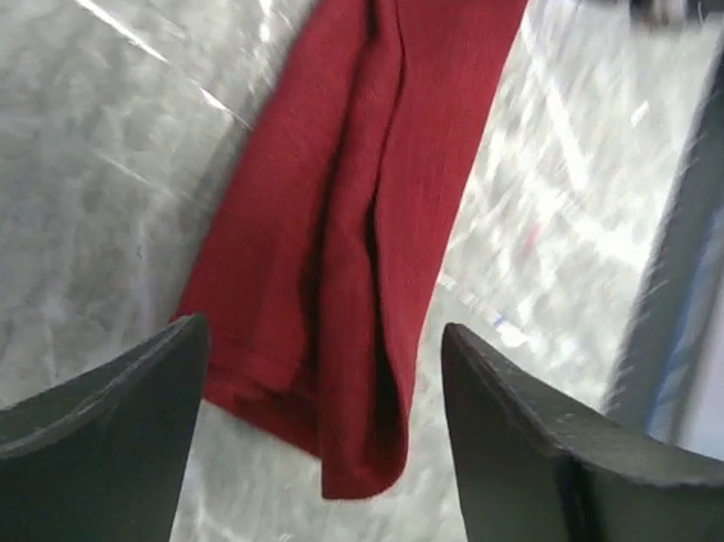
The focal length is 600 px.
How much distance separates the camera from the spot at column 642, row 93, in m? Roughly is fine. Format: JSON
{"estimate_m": 0.38}
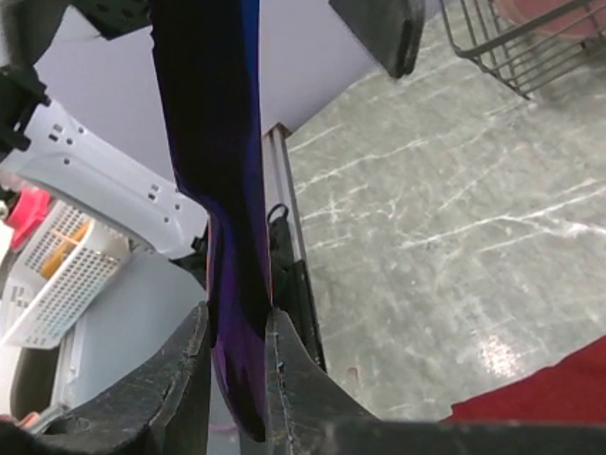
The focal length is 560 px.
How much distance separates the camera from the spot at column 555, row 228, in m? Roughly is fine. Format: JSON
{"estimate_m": 0.48}
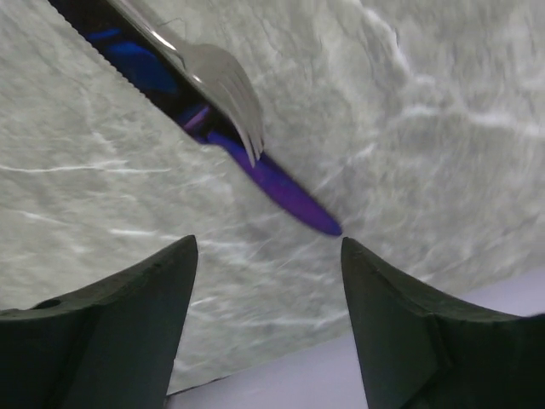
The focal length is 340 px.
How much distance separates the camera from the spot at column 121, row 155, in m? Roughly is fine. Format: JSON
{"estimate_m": 0.17}
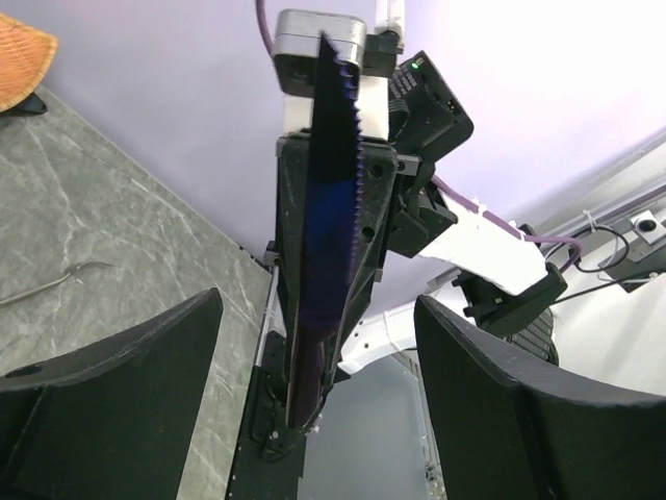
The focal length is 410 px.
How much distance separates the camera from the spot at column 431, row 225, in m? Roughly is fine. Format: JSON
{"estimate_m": 0.35}
